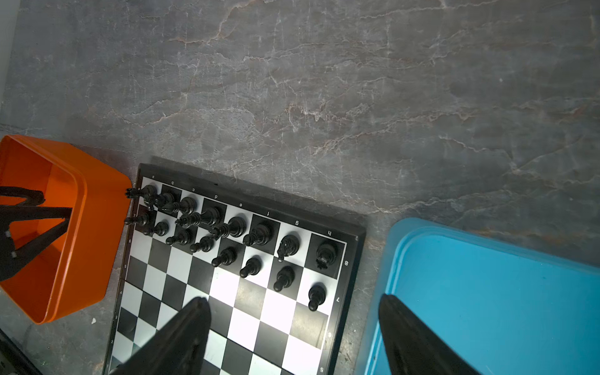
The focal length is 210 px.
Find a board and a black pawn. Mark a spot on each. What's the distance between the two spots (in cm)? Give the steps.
Board: pixel (267, 336), depth: about 20.6 cm
Black pawn: pixel (253, 264), depth: about 20.3 cm
Difference across the image: about 6.8 cm
Depth difference = 20.6 - 20.3 = 0.3 cm
Total distance = sqrt(difference across the image^2 + depth difference^2) = sqrt(6.8^2 + 0.3^2) = 6.8 cm
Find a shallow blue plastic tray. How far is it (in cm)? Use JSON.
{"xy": [507, 301], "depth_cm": 16.1}
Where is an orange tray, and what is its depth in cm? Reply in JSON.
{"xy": [61, 283], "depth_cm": 24.8}
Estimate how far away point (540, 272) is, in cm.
15.5
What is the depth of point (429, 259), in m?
0.177
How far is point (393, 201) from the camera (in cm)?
18.9
